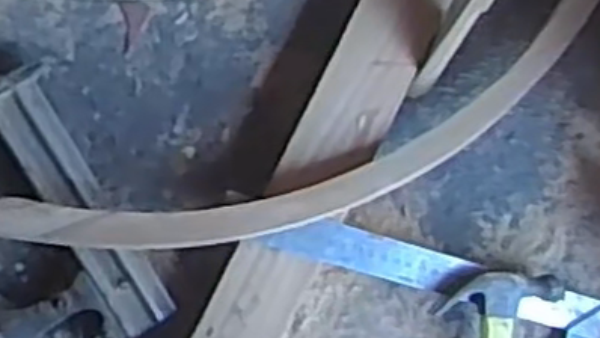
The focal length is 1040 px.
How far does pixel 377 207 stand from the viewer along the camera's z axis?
763 millimetres

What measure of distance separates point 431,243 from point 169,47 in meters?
0.240

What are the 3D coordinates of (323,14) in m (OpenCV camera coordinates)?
(0.017, -0.109, 0.739)

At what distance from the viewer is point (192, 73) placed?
0.768 metres

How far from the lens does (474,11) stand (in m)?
0.656

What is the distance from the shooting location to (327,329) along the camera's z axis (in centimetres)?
75.4

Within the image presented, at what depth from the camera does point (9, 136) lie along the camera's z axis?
72.3 centimetres

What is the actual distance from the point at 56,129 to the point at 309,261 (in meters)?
0.198

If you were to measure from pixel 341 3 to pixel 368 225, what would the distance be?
0.523 ft

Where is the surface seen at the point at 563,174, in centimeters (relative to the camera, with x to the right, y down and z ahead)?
(19.4, 0.4, 76.2)

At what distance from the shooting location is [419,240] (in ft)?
2.508

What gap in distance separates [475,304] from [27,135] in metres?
0.331

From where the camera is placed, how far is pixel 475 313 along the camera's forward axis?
29.12 inches

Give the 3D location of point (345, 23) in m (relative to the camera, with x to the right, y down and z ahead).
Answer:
(0.032, -0.102, 0.730)

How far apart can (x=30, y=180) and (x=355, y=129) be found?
0.225m

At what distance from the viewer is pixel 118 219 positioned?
2.186ft

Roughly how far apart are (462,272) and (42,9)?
13.89 inches

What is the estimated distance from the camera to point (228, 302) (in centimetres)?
71.9
